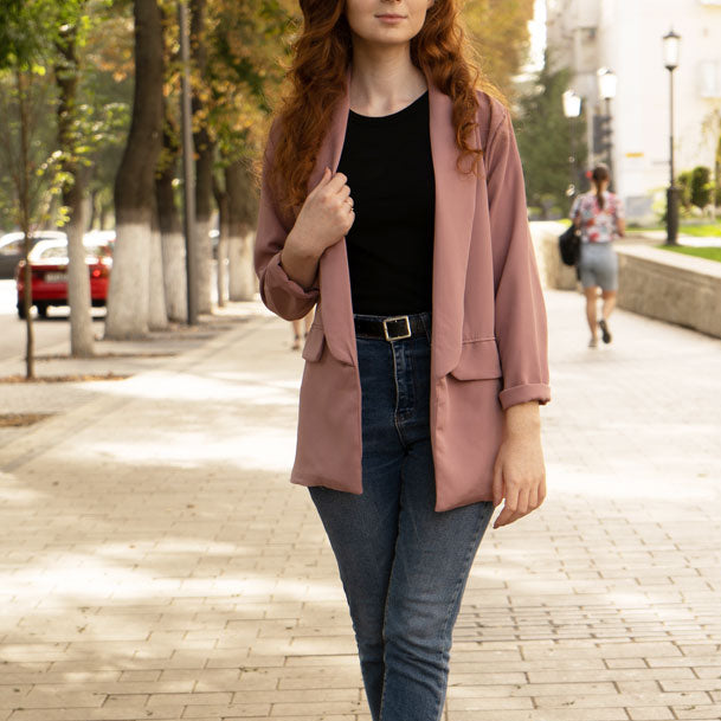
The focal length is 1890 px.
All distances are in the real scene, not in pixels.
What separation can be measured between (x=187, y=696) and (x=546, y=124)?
6535cm

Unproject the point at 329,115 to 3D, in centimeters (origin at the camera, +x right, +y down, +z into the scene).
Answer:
(-6, -49, 377)

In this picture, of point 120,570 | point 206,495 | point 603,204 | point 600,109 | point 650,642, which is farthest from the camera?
point 600,109

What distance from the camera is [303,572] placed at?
7.78m

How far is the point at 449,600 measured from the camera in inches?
149

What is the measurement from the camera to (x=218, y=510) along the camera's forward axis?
959cm

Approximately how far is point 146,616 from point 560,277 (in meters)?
30.9

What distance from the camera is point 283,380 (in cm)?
1768

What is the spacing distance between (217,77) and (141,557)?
2044 centimetres

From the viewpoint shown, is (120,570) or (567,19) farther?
(567,19)

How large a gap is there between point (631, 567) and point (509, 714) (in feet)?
7.95

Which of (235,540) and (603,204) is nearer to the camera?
(235,540)

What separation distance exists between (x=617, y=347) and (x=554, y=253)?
16488 mm

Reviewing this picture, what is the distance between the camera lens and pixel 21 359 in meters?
22.7

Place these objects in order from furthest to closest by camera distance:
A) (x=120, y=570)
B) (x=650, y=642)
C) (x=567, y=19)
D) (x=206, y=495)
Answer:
(x=567, y=19)
(x=206, y=495)
(x=120, y=570)
(x=650, y=642)

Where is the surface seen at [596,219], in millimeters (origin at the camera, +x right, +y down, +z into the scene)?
(2375, -1419, 19070)

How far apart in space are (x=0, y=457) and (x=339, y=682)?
21.9ft

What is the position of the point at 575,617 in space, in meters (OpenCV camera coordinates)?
(0.77, 0.92, 6.74)

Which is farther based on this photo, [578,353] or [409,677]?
[578,353]

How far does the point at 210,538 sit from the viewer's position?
8.73 meters

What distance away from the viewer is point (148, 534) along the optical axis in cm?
889

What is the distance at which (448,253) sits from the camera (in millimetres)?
3630

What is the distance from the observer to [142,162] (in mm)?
22953
